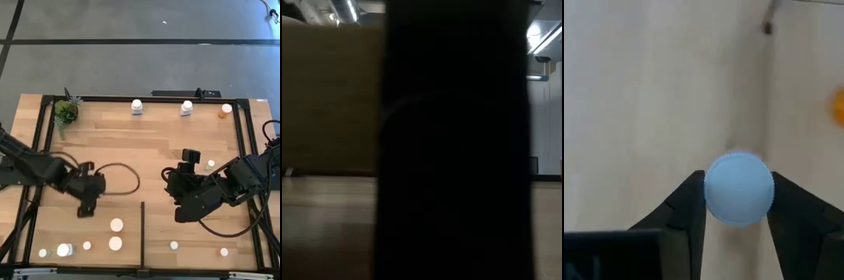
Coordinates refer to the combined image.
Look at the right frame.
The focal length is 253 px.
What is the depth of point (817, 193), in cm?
20.6
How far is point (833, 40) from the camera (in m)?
0.21
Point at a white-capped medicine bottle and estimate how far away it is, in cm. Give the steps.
Pixel: (740, 189)
Endpoints: (739, 151), (739, 226)
Apparent size = 226 - 151 = 75 px
True size ≈ 2.7 cm
Depth = focal length · true size / apparent size = 253 · 2.7 / 75 = 9.1 cm
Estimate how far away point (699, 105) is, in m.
0.26
